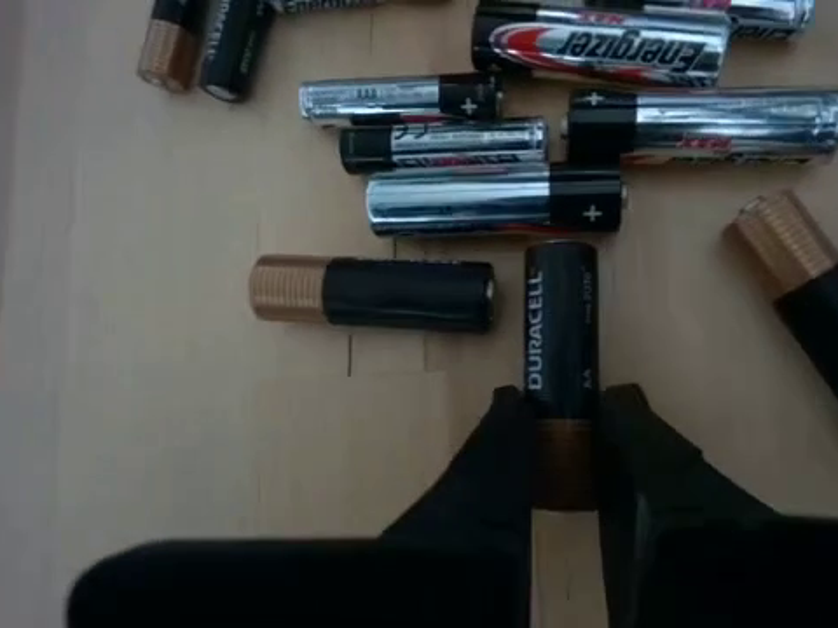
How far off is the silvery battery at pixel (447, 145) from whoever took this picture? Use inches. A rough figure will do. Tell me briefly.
About 4 inches from the camera.

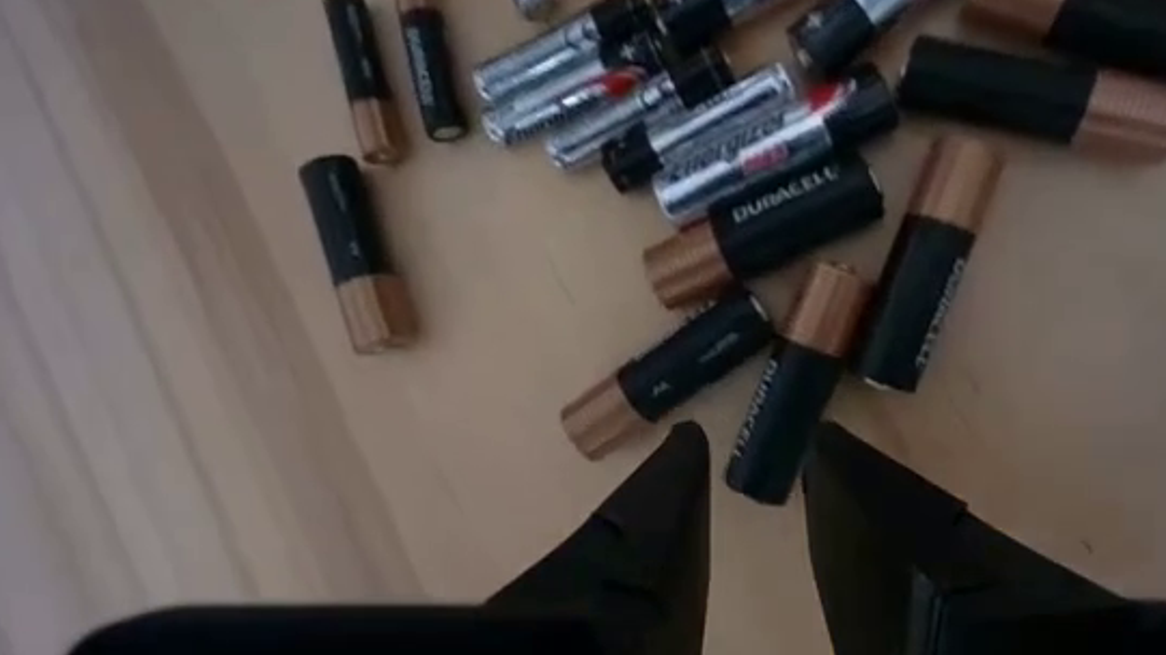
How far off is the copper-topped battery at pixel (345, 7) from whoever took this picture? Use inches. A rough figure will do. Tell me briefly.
About 7 inches from the camera.

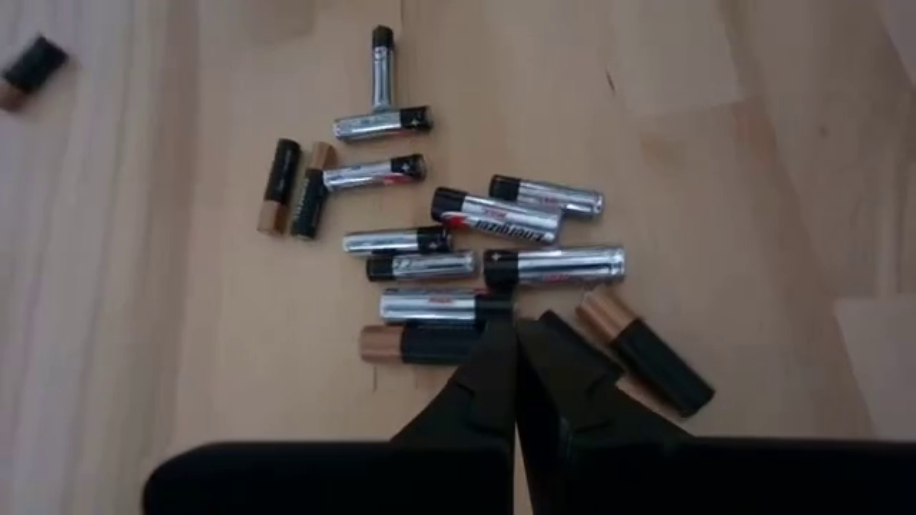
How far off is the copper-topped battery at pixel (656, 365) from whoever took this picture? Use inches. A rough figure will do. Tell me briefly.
About 6 inches from the camera.

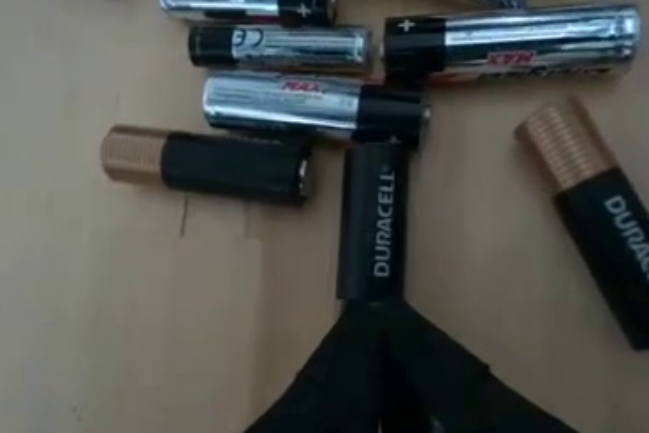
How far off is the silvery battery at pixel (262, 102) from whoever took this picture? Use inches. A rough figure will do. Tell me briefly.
About 5 inches from the camera.

